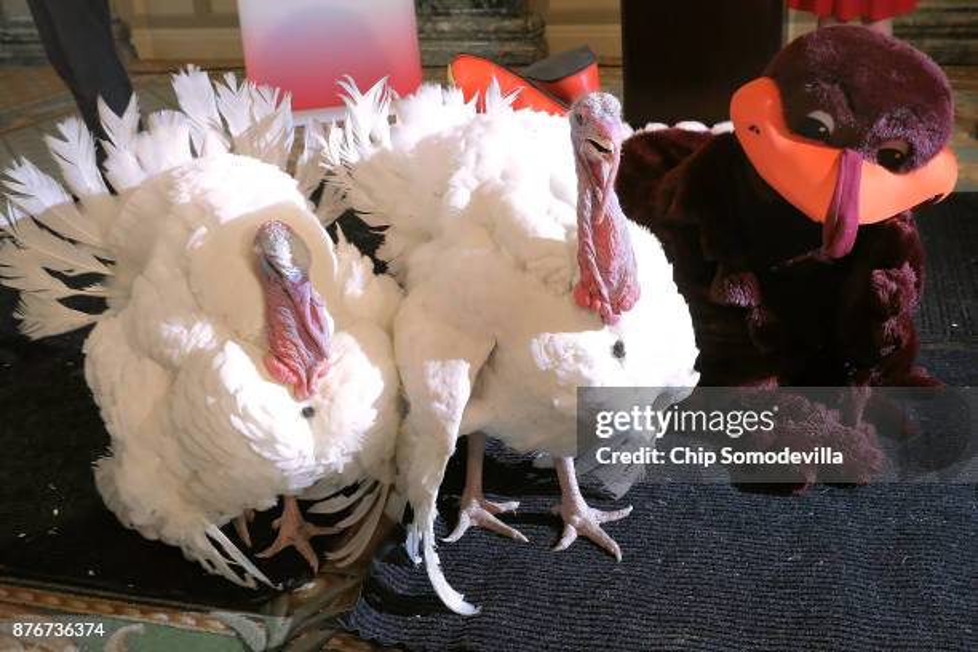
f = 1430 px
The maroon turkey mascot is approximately 0.51 metres in width.
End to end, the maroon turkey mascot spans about 0.78 metres.
